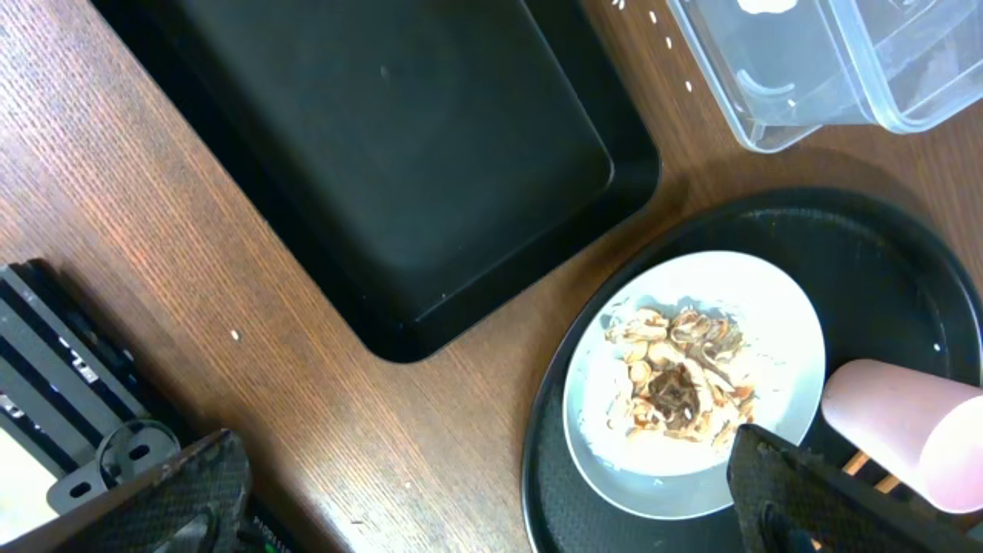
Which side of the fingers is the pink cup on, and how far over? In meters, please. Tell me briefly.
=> From here, 0.253 metres right.
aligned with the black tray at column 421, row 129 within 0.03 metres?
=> No
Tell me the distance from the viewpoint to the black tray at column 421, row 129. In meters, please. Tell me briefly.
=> 0.282 metres from the camera.
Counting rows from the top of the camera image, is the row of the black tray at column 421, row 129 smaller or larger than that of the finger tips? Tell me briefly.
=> The row number is smaller for the black tray at column 421, row 129.
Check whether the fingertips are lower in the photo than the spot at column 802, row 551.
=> No.
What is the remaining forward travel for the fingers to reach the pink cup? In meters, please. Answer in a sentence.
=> I'd say 0.167 metres.
